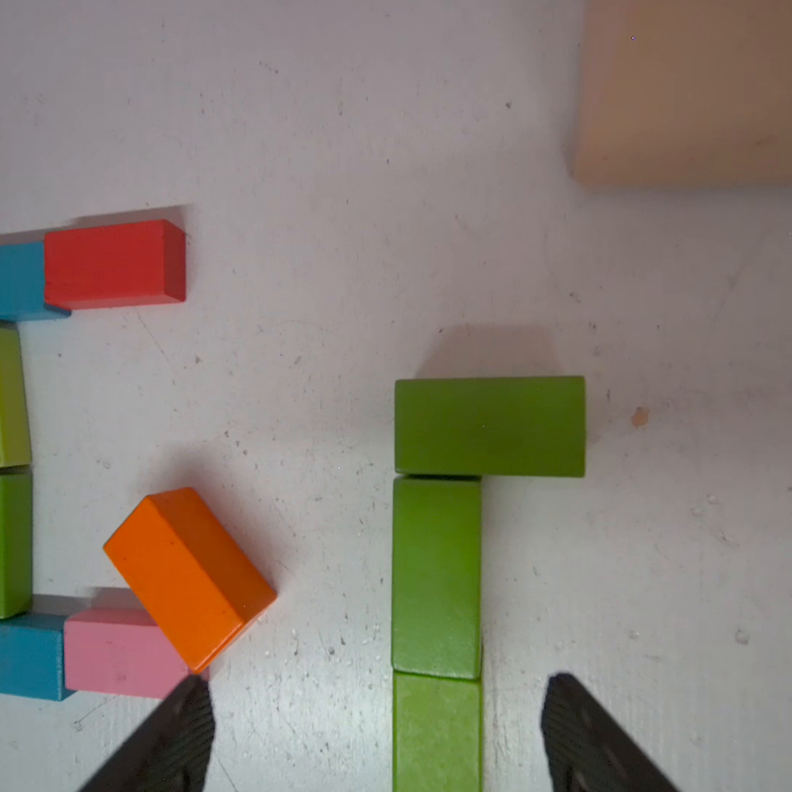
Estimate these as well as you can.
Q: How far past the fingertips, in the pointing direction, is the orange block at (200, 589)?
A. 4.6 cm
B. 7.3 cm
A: B. 7.3 cm
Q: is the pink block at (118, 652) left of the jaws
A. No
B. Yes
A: B. Yes
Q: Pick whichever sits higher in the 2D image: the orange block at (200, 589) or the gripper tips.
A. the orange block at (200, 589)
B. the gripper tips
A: A. the orange block at (200, 589)
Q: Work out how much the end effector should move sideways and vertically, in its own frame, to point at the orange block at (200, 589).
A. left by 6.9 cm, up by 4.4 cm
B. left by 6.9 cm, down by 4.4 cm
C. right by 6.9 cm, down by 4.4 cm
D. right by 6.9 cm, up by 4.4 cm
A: B. left by 6.9 cm, down by 4.4 cm
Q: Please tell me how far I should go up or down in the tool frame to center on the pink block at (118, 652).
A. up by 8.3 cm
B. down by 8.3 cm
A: B. down by 8.3 cm
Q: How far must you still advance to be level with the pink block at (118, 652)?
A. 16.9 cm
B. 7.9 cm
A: B. 7.9 cm
